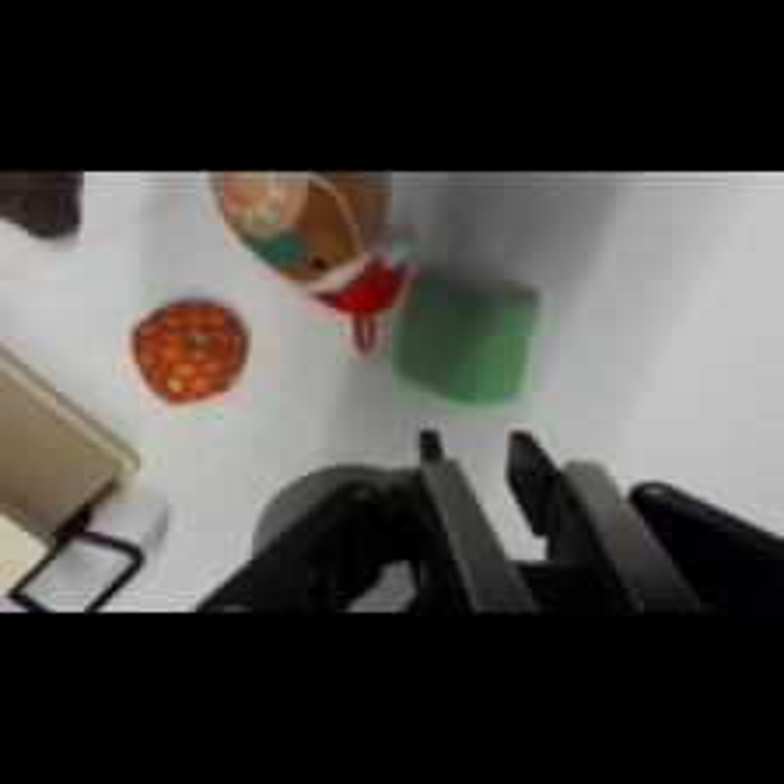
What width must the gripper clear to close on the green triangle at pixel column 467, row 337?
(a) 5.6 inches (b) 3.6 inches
b
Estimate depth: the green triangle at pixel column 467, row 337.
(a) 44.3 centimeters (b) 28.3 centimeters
b
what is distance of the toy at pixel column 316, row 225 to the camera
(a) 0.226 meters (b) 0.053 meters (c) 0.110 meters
a
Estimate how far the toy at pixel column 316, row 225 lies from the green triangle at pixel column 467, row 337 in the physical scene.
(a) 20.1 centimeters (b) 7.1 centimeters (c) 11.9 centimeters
c
